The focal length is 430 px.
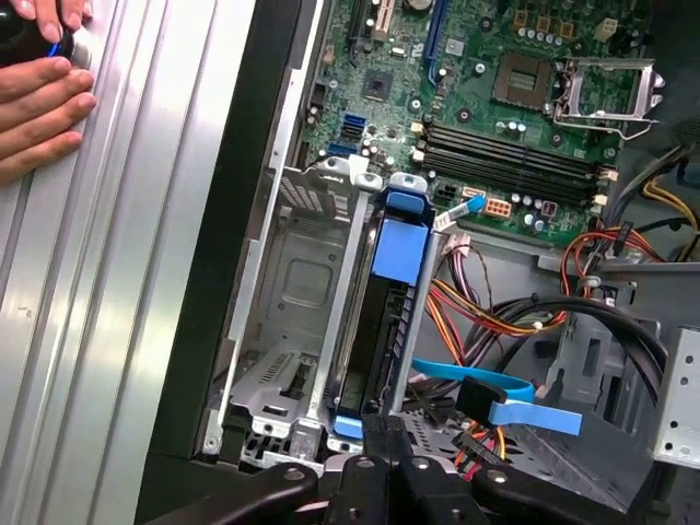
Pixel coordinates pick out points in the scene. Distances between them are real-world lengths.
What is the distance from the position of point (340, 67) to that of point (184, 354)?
256 mm

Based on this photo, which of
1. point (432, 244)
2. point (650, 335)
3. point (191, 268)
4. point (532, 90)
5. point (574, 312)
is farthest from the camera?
point (532, 90)

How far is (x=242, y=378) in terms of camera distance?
0.243 meters

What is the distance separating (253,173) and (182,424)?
110mm

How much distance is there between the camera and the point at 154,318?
1.170ft

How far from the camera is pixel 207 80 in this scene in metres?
0.356

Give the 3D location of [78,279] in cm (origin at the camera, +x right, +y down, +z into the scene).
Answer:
(-22.6, 0.9, 35.6)

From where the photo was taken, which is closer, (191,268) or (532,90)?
(191,268)

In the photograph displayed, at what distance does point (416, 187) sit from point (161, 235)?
0.810 feet

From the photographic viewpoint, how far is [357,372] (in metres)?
0.201

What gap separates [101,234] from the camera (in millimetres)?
356

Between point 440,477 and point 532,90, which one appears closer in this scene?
point 440,477

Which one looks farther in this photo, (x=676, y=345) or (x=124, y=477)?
(x=124, y=477)

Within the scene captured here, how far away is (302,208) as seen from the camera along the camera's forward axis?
0.335m

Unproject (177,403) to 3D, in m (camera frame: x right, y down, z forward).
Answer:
(-0.072, 0.056, 0.180)

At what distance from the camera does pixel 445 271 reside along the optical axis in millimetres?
344

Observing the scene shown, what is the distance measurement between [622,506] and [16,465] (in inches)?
17.49

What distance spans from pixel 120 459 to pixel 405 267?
1.026 feet

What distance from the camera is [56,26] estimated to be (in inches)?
12.84

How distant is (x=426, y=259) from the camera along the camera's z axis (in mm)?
207

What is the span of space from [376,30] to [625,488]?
347 mm

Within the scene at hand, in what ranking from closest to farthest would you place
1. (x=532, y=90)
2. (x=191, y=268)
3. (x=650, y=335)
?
(x=191, y=268), (x=650, y=335), (x=532, y=90)

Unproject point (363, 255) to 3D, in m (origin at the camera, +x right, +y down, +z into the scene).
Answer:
(0.006, -0.006, 0.207)
